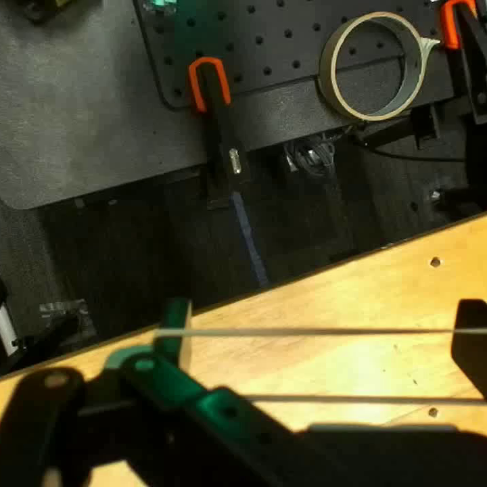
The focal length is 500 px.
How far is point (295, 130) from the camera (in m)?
0.43
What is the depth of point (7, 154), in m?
0.40
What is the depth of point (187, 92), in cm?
40.9
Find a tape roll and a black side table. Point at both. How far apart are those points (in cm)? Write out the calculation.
Tape roll: pixel (330, 67), depth ≈ 40.5 cm
Black side table: pixel (66, 122), depth ≈ 40.2 cm
Difference across the image ≈ 21.9 cm
Depth difference = 40.5 − 40.2 = 0.3 cm
Distance = √(difference across the image² + depth difference²) = √(21.9² + 0.3²) = 21.9 cm
